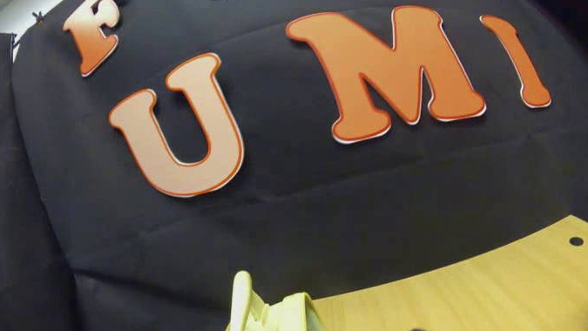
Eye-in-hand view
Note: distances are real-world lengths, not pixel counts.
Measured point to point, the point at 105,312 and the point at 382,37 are 81.1 cm apart.
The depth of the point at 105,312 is 43.3 cm.
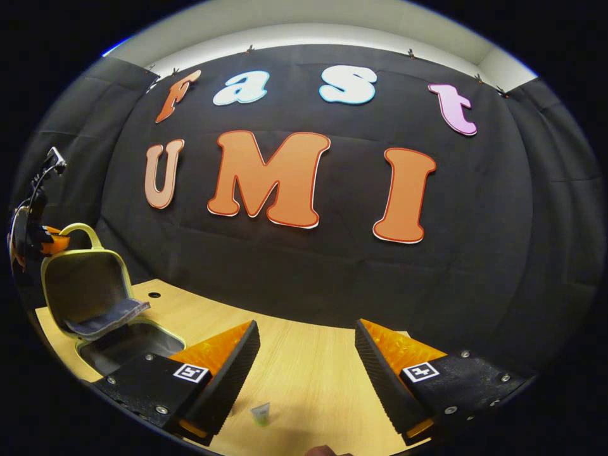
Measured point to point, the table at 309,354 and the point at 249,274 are 35.7 cm apart.
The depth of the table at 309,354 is 48.0 cm.
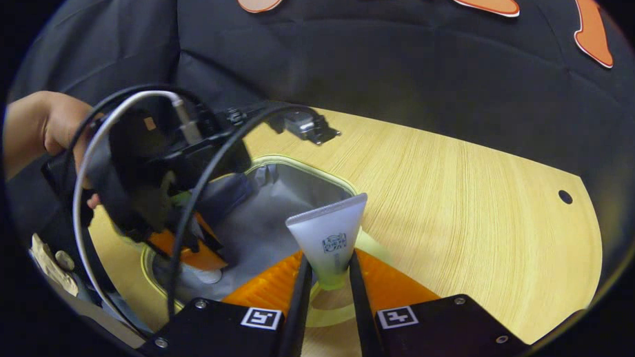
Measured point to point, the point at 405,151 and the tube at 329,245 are 42.1 cm apart.
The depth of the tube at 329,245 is 12.0 cm.
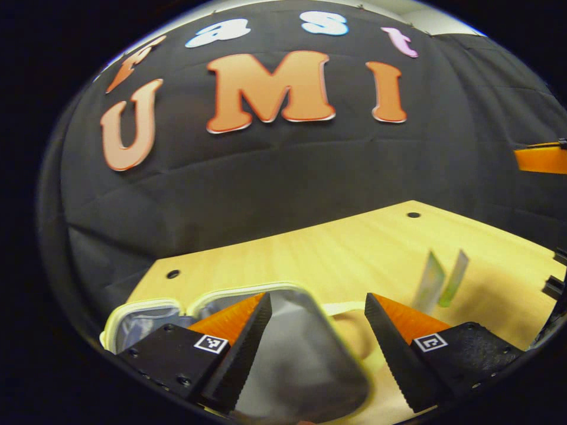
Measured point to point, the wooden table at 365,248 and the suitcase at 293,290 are 27.1 cm apart.
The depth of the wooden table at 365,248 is 47.0 cm.
